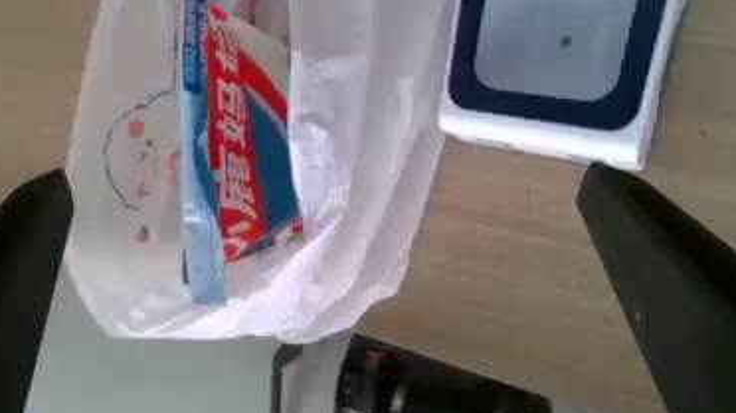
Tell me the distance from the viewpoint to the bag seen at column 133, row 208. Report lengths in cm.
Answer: 39.9 centimeters
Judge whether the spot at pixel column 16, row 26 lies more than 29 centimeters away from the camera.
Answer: Yes
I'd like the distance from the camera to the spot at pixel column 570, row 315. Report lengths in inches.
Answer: 13.9 inches
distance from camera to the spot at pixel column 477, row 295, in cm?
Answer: 37.4 centimeters
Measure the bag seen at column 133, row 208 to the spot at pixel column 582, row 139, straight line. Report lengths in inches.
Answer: 10.3 inches
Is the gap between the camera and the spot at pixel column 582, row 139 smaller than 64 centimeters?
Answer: Yes
